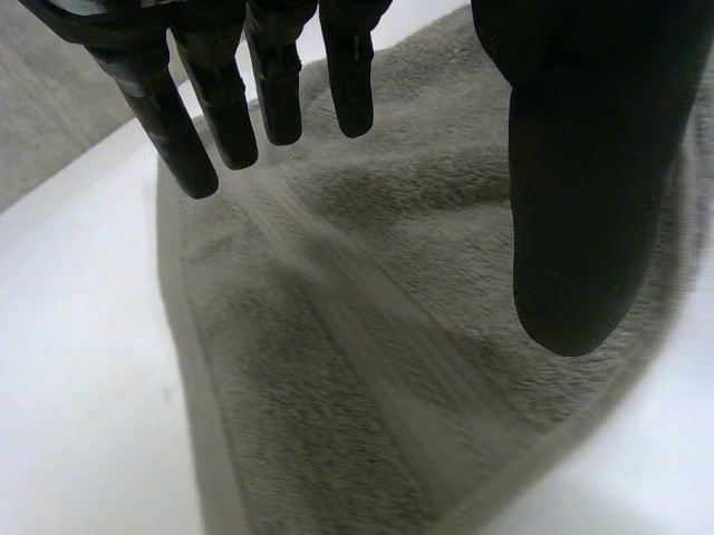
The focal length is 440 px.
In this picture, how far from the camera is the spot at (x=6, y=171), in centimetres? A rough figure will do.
54 cm
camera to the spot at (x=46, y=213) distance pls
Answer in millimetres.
484 mm
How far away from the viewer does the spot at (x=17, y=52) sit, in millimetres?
523 mm
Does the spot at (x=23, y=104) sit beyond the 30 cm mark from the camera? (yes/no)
yes
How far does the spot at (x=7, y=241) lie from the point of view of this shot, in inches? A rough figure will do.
18 in
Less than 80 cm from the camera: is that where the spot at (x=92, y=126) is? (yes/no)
yes
